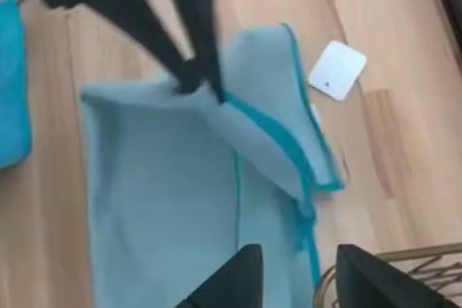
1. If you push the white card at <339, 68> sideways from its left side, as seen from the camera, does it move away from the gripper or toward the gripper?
away from the gripper
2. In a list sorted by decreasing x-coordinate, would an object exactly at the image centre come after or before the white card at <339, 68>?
after
